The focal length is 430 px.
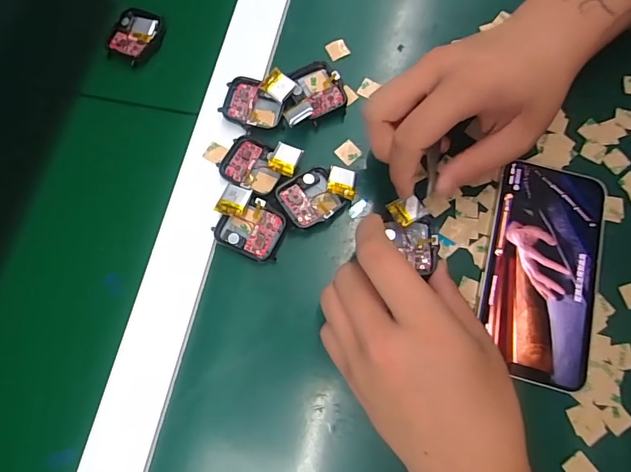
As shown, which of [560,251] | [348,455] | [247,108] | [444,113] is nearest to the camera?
[444,113]

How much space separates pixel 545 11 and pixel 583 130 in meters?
0.102

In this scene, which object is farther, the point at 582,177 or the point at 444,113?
the point at 582,177

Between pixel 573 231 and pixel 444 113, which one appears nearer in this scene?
pixel 444 113

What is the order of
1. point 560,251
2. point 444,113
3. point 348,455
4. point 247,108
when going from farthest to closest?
point 247,108
point 560,251
point 348,455
point 444,113

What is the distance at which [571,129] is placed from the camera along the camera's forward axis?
32.2 centimetres

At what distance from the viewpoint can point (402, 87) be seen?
0.251 m

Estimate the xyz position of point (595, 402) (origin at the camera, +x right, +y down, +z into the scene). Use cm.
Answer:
(17.5, 10.4, 27.0)

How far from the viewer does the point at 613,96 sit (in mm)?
332

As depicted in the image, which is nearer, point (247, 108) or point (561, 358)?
point (561, 358)

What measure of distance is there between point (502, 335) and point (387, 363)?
10.3 centimetres

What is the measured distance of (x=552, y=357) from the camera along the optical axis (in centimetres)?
26.7

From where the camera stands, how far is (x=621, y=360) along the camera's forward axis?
0.277 m

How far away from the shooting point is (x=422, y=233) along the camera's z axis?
0.947 feet

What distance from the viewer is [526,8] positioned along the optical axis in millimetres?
276

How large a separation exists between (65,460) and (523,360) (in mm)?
287

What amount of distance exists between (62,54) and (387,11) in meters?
0.866

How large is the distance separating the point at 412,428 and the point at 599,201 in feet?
0.674

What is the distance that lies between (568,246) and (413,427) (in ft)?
0.545

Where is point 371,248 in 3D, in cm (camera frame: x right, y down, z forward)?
(2.8, 0.6, 21.8)

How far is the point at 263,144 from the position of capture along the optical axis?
12.50 inches

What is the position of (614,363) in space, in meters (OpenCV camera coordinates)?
(0.190, 0.081, 0.276)

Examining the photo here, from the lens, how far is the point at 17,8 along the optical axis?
1030mm
